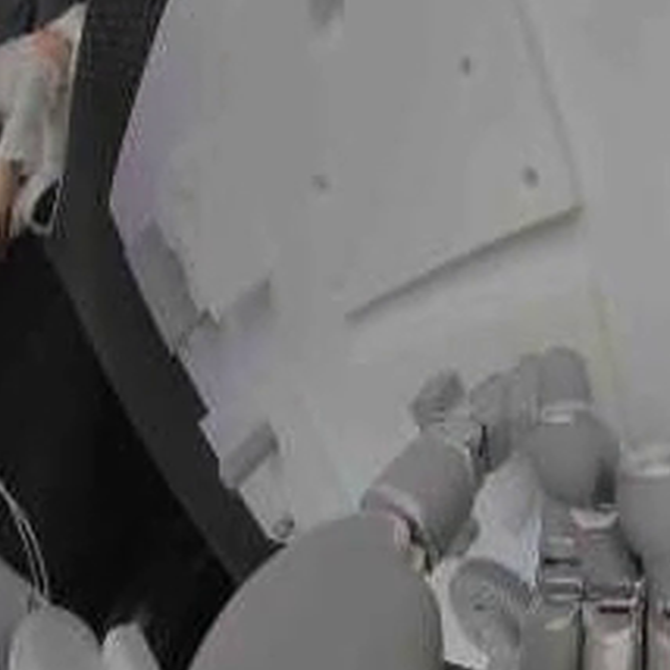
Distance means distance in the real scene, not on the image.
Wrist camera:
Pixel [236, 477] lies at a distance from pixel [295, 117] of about 15.5 cm.
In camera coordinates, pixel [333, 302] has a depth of 18.6 cm.
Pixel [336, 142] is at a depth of 15.6 cm.
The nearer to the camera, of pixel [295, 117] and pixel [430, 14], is pixel [430, 14].
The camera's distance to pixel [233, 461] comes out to 24.6 cm.
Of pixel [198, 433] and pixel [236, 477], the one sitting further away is pixel [198, 433].
